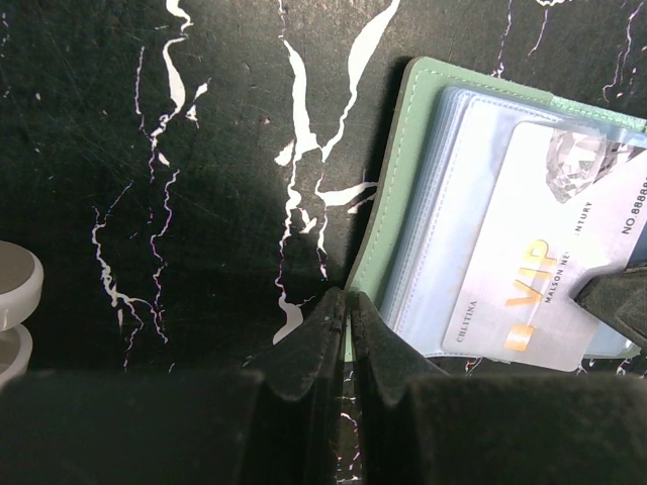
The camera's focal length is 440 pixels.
Input: State whether the silver credit card seen at (539, 254) appears left or right of the gripper. Tell me briefly.
Output: I'm going with right.
Input: Tell me how far into the scene the sage-green card holder seen at (407, 182) sits, measured from the camera. Tell me briefly.
Output: The camera is 5.2 inches from the sage-green card holder seen at (407, 182).
Input: Is the gripper currently to the right of the sage-green card holder seen at (407, 182), so that it must move left? Return a boolean.
Output: false
Input: Along the direction of approach, how far does the silver credit card seen at (539, 254) lie ahead of the tips? Tell me briefly.
Output: That'd be 0.5 inches.
